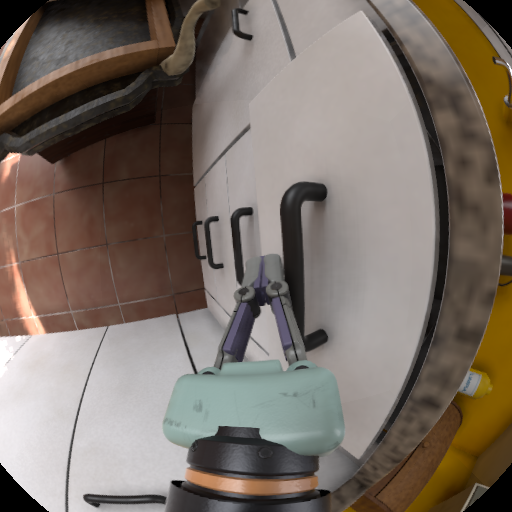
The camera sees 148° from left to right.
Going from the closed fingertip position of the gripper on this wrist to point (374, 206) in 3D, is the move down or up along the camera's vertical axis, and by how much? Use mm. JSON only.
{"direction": "up", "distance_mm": 41}

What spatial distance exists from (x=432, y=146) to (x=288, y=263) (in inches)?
13.79

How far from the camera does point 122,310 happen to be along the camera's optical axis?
713mm

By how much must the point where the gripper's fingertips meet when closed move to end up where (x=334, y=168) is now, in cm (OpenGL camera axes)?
(4.5, 7.0, 1.7)

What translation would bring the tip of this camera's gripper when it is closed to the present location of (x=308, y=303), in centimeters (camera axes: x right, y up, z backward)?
(3.8, -2.5, -2.8)

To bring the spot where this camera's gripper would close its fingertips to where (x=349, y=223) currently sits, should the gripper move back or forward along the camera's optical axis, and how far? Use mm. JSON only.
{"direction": "back", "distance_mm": 18}

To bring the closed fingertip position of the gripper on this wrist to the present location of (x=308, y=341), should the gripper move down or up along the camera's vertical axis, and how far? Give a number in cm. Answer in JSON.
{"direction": "down", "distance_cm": 4.8}

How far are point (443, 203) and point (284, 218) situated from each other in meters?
0.464

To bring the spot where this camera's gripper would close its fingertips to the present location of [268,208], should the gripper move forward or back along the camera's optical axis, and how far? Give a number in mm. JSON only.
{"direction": "forward", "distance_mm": 61}

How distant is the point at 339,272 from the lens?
0.405 feet

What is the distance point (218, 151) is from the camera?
387mm

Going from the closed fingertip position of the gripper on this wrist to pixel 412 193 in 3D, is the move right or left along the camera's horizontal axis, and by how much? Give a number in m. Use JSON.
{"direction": "right", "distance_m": 0.069}

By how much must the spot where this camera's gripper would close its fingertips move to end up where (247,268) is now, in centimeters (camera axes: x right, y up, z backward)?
(-1.1, 0.6, -0.1)

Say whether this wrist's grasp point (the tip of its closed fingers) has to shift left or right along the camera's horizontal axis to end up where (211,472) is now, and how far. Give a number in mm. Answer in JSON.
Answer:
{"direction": "left", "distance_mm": 16}

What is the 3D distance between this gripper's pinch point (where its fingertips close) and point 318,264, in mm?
43

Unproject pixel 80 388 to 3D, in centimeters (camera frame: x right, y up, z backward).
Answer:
(-38.8, -29.3, -24.3)

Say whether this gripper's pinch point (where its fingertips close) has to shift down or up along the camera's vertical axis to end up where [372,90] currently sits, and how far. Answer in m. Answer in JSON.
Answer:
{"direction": "up", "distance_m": 0.106}

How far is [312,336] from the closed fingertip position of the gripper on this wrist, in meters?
0.060

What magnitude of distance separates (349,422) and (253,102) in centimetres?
33.5

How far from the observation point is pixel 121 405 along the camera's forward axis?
237 mm
